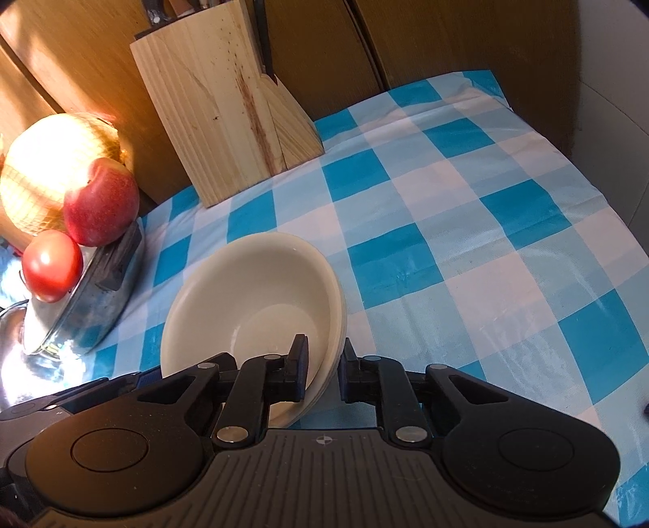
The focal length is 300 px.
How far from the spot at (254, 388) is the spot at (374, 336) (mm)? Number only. 120
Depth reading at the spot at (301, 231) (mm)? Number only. 261
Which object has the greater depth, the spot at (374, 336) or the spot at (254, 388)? spot at (374, 336)
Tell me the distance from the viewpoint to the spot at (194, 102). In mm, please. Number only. 242
